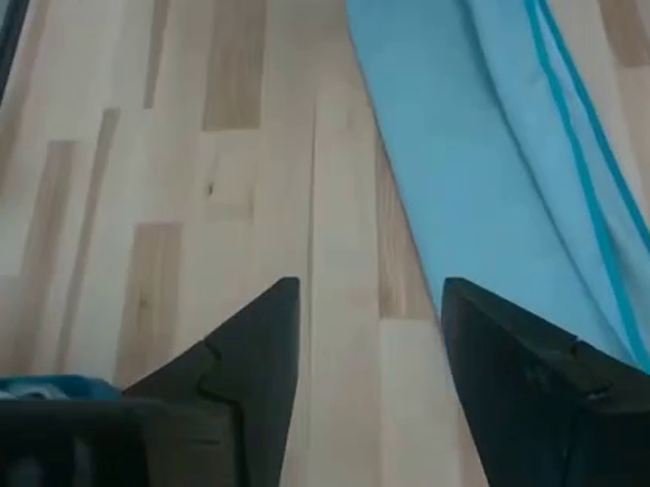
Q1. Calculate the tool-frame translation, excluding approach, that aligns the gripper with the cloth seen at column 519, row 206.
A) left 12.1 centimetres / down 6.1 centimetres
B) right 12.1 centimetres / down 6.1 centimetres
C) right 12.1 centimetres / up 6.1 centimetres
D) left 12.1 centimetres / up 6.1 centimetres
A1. B

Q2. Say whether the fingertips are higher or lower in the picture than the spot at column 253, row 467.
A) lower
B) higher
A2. B

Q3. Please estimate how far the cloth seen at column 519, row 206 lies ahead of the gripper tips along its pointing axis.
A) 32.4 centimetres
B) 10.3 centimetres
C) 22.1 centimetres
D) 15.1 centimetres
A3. C

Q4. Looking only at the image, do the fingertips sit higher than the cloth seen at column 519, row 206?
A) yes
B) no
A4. B

